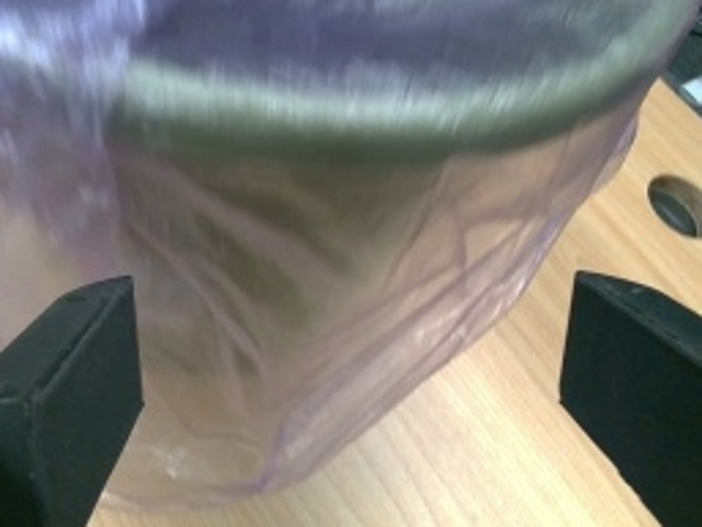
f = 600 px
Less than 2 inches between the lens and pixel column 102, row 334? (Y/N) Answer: N.
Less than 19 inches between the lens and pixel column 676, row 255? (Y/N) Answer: Y.
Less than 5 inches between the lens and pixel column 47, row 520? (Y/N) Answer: Y.
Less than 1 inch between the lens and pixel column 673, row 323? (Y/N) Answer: N.
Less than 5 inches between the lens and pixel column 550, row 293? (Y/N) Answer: N.
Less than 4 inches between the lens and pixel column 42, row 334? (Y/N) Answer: Y.
